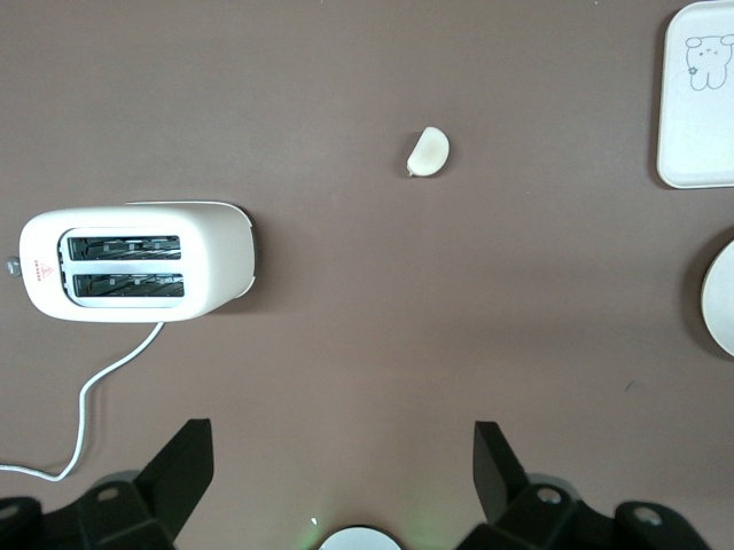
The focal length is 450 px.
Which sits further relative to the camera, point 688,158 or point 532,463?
point 532,463

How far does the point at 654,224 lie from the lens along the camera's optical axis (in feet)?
1.95

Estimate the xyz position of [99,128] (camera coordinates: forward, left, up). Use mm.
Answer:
(617, 380, 212)

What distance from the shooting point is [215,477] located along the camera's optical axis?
70.3cm

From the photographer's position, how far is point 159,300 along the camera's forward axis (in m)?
0.50

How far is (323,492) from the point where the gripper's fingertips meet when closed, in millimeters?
600

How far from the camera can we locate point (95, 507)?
0.10 meters

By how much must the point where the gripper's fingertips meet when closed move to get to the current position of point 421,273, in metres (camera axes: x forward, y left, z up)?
(0.461, -0.082, 0.072)

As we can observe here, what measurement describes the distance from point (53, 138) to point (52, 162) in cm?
3.4

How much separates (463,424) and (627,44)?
0.56 meters

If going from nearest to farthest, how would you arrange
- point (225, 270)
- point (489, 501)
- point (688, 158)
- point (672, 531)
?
point (672, 531) < point (489, 501) < point (225, 270) < point (688, 158)

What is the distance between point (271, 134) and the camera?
604 millimetres

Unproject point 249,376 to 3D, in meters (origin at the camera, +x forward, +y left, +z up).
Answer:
(0.668, 0.182, -0.145)

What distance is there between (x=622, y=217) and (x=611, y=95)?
0.16 metres

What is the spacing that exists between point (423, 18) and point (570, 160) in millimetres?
266

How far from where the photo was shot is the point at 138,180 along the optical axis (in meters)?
0.63

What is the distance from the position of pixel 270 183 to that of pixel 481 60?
12.72 inches

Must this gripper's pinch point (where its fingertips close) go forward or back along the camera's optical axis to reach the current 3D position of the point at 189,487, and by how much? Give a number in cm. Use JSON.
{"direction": "back", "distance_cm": 3.0}

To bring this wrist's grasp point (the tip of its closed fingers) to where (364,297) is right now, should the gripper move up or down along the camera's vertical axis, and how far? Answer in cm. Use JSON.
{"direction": "up", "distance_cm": 3.7}

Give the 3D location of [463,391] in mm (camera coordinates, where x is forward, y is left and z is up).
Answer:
(651, -137, -163)

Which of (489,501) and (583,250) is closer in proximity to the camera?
(489,501)

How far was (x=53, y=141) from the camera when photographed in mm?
624

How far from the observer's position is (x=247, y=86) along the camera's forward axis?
594mm

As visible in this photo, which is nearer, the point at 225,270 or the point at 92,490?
the point at 92,490

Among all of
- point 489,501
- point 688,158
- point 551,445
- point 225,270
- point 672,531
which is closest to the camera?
point 672,531

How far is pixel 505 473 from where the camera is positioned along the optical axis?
4.63 inches

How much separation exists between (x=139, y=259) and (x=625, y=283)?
0.62 m
